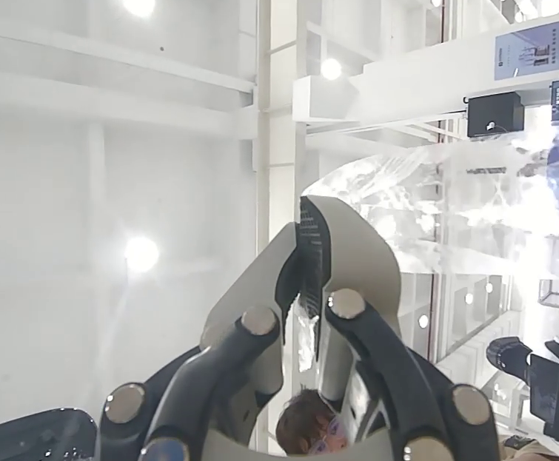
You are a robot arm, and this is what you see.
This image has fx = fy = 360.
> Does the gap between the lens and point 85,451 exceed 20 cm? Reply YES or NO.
YES
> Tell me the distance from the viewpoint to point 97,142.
~314.0 cm
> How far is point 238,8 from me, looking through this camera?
~370.6 cm
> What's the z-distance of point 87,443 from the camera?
~40.7 cm
